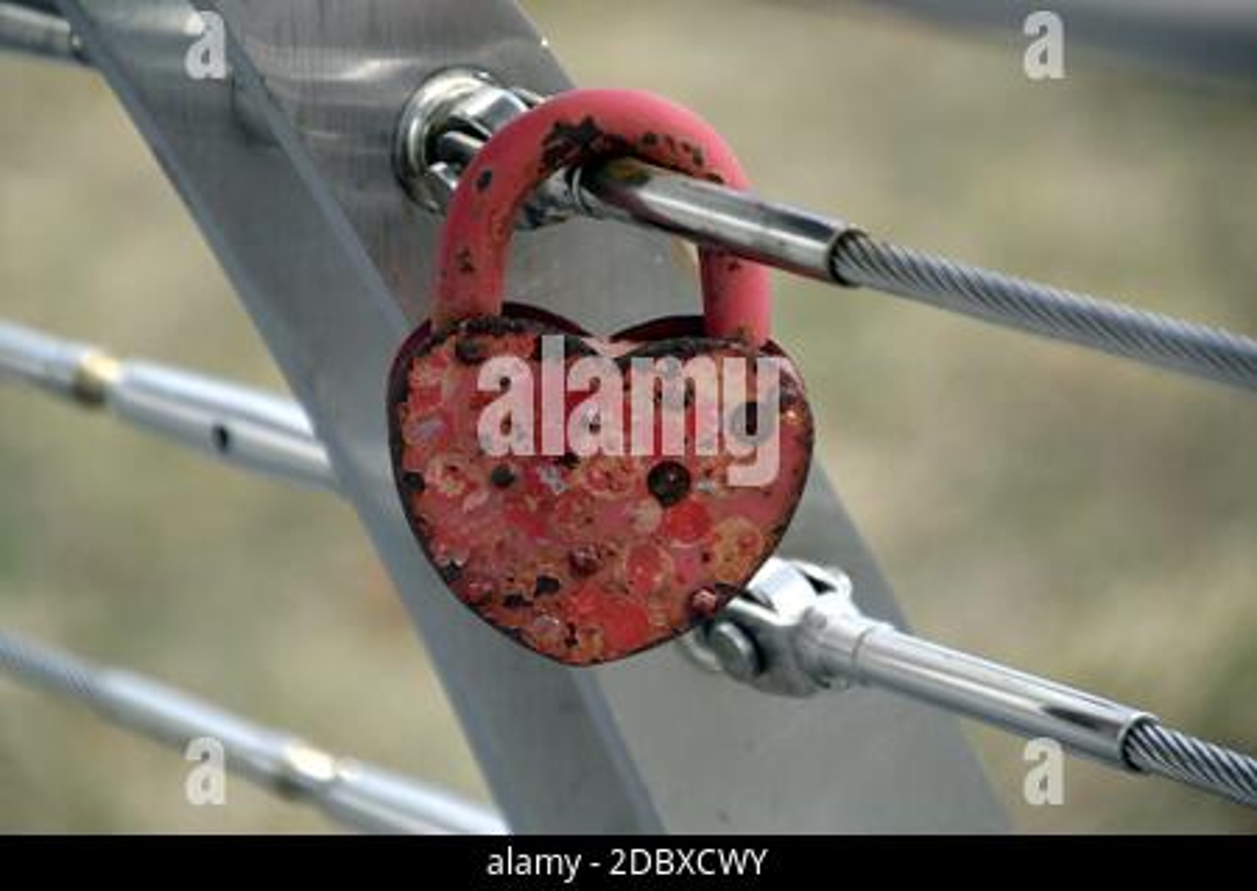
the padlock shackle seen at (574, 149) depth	19.1 inches
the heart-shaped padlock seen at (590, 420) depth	18.9 inches
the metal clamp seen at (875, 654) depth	20.8 inches
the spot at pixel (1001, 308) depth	17.5 inches
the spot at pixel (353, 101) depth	20.1 inches
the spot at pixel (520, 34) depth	20.6 inches
